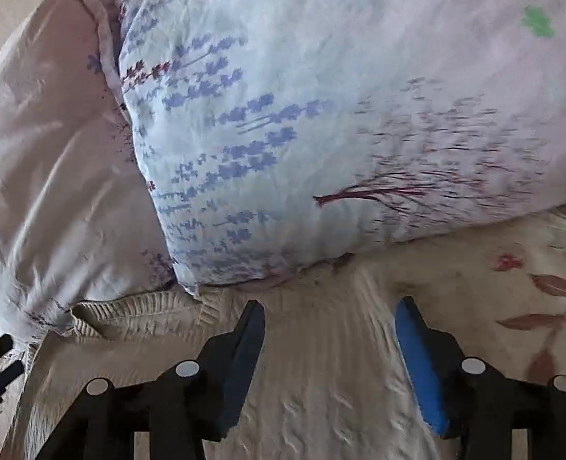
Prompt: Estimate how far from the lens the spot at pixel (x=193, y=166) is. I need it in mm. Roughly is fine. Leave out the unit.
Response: 211

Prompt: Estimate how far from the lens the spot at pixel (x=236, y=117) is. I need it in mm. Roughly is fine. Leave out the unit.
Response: 187

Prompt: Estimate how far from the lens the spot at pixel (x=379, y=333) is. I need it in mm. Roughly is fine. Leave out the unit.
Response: 178

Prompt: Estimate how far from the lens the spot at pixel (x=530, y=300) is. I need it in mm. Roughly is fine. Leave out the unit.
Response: 143

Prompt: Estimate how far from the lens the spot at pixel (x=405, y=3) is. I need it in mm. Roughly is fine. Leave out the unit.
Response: 134

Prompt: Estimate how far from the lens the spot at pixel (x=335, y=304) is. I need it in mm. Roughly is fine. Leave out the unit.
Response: 209

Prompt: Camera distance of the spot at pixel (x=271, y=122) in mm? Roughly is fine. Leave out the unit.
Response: 180

